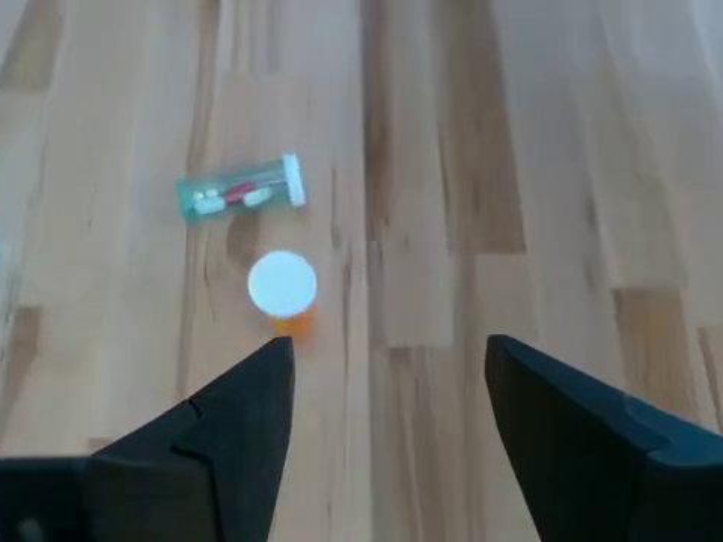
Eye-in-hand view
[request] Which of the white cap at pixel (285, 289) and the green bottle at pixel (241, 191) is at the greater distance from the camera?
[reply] The green bottle.
